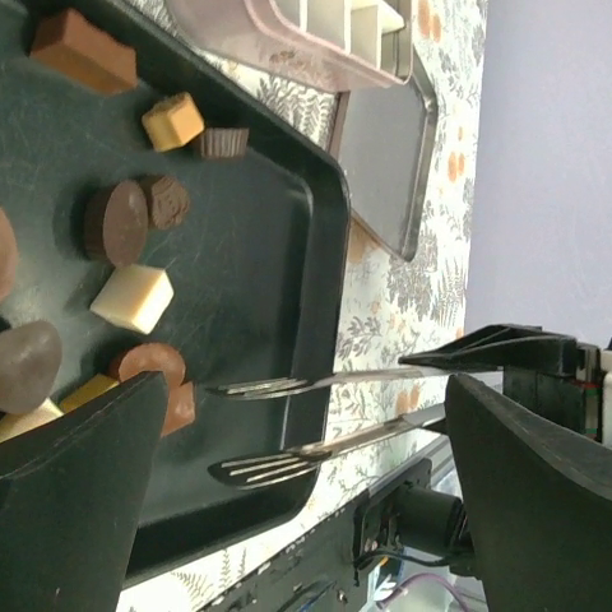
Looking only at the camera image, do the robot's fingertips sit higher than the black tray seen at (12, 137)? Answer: no
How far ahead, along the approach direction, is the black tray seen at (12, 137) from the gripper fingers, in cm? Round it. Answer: around 10 cm
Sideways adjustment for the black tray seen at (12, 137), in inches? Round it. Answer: left by 4 in
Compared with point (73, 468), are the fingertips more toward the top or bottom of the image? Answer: top
